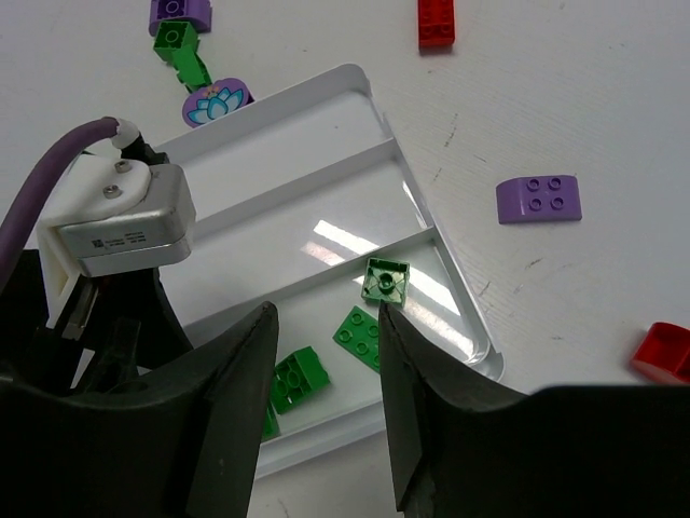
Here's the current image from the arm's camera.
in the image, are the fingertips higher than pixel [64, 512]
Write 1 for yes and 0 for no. 1
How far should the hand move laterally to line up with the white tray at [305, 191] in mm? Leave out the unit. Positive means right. -30
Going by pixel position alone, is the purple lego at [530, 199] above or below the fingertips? above
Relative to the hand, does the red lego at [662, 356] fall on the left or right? right
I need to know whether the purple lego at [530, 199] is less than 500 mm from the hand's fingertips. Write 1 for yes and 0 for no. 1
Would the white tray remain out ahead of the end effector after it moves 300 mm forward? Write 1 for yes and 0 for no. 0
